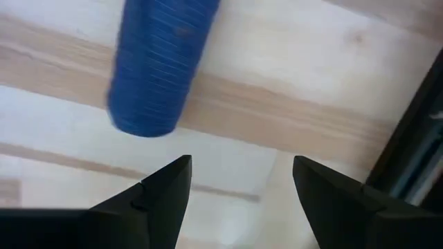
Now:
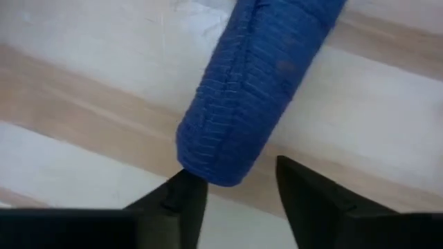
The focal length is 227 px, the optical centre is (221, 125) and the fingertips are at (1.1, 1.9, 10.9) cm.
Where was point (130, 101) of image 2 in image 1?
[64, 40]
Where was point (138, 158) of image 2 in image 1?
[84, 96]
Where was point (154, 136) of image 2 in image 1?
[96, 74]
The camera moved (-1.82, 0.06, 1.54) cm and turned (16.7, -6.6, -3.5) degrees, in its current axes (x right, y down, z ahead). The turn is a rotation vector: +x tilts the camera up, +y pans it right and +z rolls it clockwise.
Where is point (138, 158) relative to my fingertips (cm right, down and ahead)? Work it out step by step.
In image 1: (84, 96)
Lens distortion: small
Without the rotation = (84, 96) rotated by (-16.7, 6.6, 3.5) degrees = (117, 155)
Parallax in x = 117 - 138 = -21 px
Pixels from centre = 117 - 221 = -104 px
Depth = (focal length * move right - pixels from centre * move ahead) / parallax = (227 * (-1.82) - (-104) * 1.54) / (-21) = (-413.14 - (-160.16)) / (-21) = -252.98 / (-21) = 12.0 cm
Right of the camera = (x - centre x) * depth / focal length = (138 - 221) * 12.0 / 227 = -4.4 cm
Down from the camera = (y - centre y) * depth / focal length = (158 - 125) * 12.0 / 227 = 1.7 cm
Offset = (right, down, depth) - fingertips = (-4.4, 1.7, 12.0) - (1.1, 1.9, 10.9) = (-5.5, -0.2, 1.1) cm
Between the fingers? no
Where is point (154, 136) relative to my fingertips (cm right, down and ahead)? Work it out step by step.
In image 1: (96, 74)
Lens distortion: small
Without the rotation = (96, 74) rotated by (-16.7, 6.6, 3.5) degrees = (132, 136)
Parallax in x = 132 - 154 = -22 px
Pixels from centre = 132 - 221 = -89 px
Depth = (focal length * move right - pixels from centre * move ahead) / parallax = (227 * (-1.82) - (-89) * 1.54) / (-22) = (-413.14 - (-137.06)) / (-22) = -276.08 / (-22) = 12.5 cm
Right of the camera = (x - centre x) * depth / focal length = (154 - 221) * 12.5 / 227 = -3.7 cm
Down from the camera = (y - centre y) * depth / focal length = (136 - 125) * 12.5 / 227 = 0.6 cm
Offset = (right, down, depth) - fingertips = (-3.7, 0.6, 12.5) - (1.1, 1.9, 10.9) = (-4.8, -1.3, 1.6) cm
Between the fingers? no
